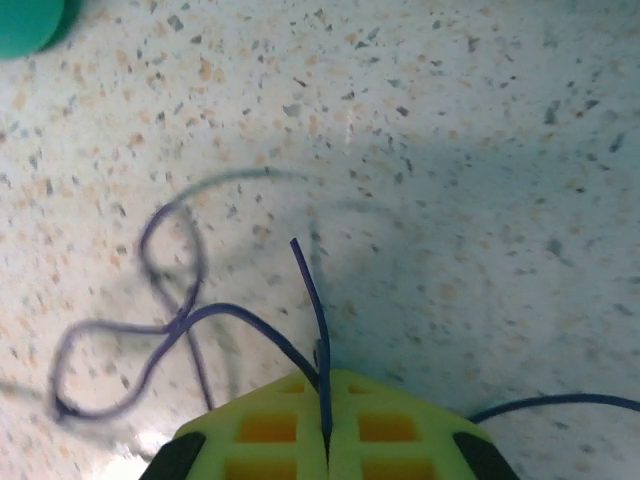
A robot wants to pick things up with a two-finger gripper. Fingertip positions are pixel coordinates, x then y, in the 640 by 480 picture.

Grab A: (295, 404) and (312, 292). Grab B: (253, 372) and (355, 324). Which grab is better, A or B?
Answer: A

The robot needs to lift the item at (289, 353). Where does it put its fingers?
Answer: [[297, 404], [308, 293]]

